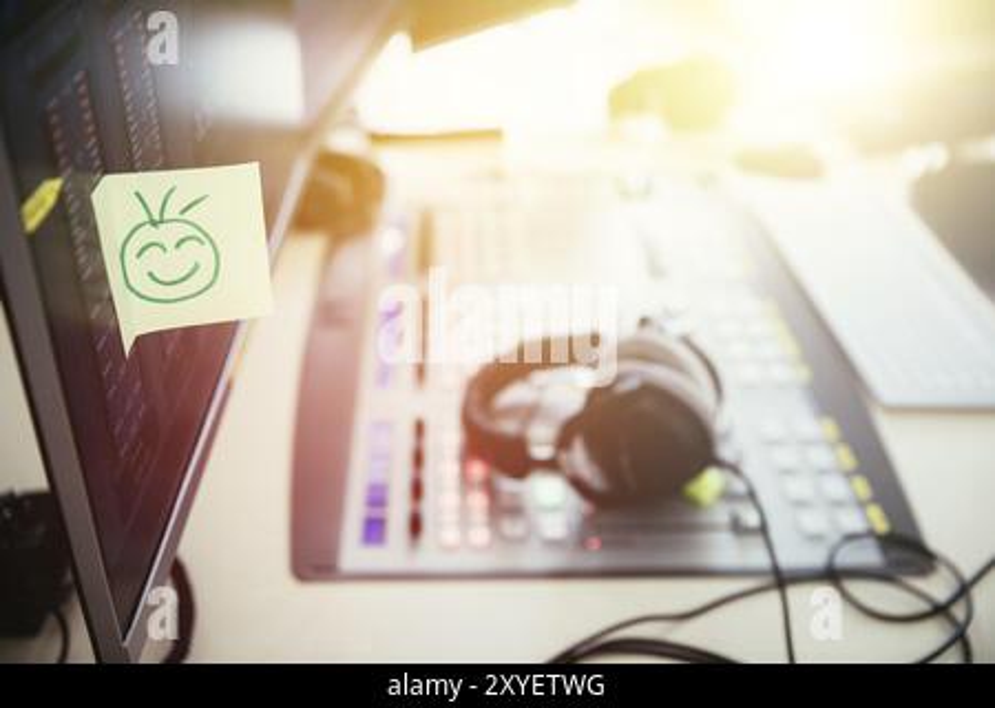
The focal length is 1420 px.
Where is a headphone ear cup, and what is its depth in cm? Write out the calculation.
Pixel: (642, 436)
Edge pixels: (584, 494), (693, 390)
Size in the image = sqrt((693 - 584)^2 + (494 - 390)^2) = 151 px
Actual size ≈ 9.1 cm
Depth = focal length * actual size / size in the image = 1420 * 9.1 / 151 = 85.6 cm
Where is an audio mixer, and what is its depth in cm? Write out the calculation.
Pixel: (540, 523)
Edge pixels: (301, 394), (863, 403)
Size in the image = sqrt((863 - 301)^2 + (403 - 394)^2) = 562 px
Actual size ≈ 38.0 cm
Depth = focal length * actual size / size in the image = 1420 * 38.0 / 562 = 96.0 cm
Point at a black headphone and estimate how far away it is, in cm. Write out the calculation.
Pixel: (611, 419)
Edge pixels: (463, 425), (719, 414)
Size in the image = sqrt((719 - 463)^2 + (425 - 414)^2) = 256 px
Actual size ≈ 15.8 cm
Depth = focal length * actual size / size in the image = 1420 * 15.8 / 256 = 87.6 cm
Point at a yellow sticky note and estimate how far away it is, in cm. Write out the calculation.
Pixel: (184, 246)
Edge pixels: (100, 242), (266, 251)
Size in the image = sqrt((266 - 100)^2 + (251 - 242)^2) = 166 px
Actual size ≈ 8.1 cm
Depth = focal length * actual size / size in the image = 1420 * 8.1 / 166 = 69.3 cm
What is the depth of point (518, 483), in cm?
91.3
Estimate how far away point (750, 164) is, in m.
1.25
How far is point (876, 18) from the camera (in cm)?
123.0
